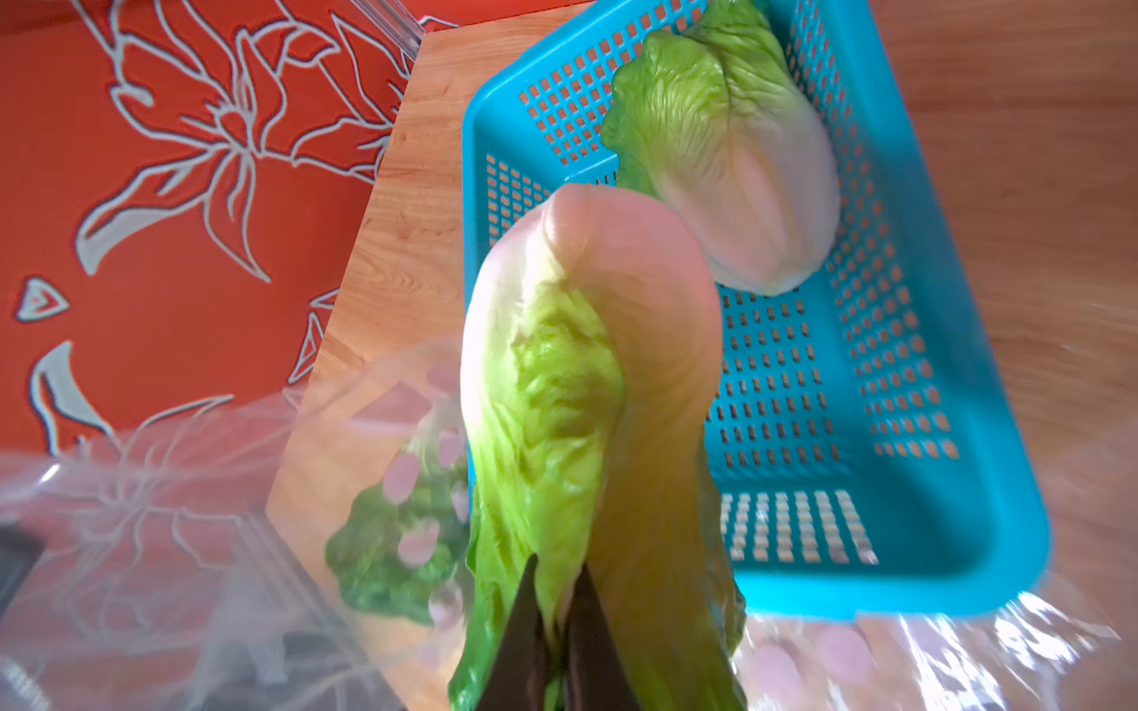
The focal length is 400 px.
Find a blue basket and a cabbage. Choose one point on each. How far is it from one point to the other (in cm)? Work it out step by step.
Blue basket: pixel (883, 512), depth ≈ 19.9 cm
Cabbage: pixel (713, 129), depth ≈ 24.0 cm
Gap in the image plane ≈ 21.1 cm
Depth gap = 24.0 - 19.9 = 4.1 cm
Distance = sqrt(gap in the image plane^2 + depth gap^2) = sqrt(21.1^2 + 4.1^2) = 21.5 cm
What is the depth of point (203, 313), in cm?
51.2
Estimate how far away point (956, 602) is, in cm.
14.4
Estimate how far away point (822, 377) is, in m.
0.260
